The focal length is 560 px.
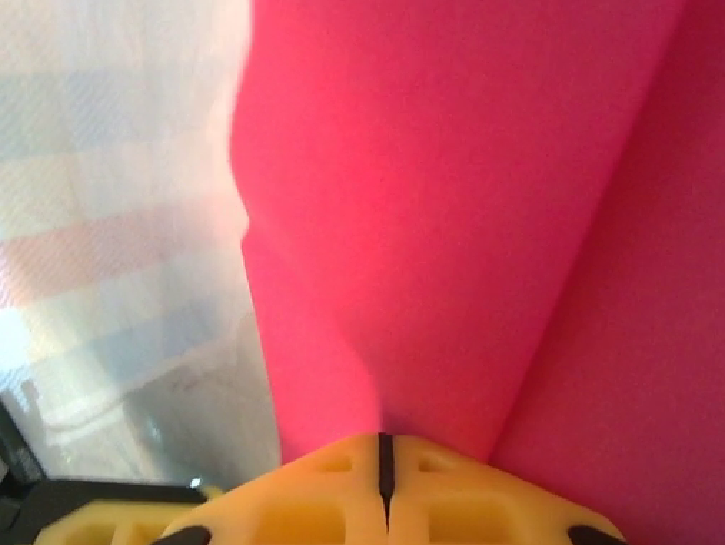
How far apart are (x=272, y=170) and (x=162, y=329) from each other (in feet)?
0.29

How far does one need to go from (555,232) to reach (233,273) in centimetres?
7.4

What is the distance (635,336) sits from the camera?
0.197 feet

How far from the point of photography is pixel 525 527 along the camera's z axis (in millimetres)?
63

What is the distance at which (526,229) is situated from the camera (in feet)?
0.21

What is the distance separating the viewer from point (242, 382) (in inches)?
5.12

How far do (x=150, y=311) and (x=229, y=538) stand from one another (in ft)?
0.35

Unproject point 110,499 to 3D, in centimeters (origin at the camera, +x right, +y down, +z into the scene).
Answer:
(-5.8, 5.3, 13.3)

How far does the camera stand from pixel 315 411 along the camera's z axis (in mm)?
98

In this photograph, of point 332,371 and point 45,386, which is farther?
point 45,386

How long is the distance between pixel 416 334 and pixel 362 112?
3.0cm

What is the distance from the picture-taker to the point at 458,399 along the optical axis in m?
0.08

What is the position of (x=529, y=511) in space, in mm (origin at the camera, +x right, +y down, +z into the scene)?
(20, 28, 66)

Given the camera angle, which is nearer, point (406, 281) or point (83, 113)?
point (406, 281)

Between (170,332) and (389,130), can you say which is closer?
(389,130)

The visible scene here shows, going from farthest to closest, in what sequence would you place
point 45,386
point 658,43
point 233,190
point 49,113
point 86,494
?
point 45,386 → point 49,113 → point 86,494 → point 233,190 → point 658,43

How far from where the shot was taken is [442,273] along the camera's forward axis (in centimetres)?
7.1

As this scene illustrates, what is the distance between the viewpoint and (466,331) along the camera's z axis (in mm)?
72

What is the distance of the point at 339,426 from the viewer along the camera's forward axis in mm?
94

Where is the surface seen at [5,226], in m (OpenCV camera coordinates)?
(-0.161, -0.021, 0.255)

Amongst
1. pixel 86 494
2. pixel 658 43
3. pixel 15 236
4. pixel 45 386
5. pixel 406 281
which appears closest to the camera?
pixel 658 43

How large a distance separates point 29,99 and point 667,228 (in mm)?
190
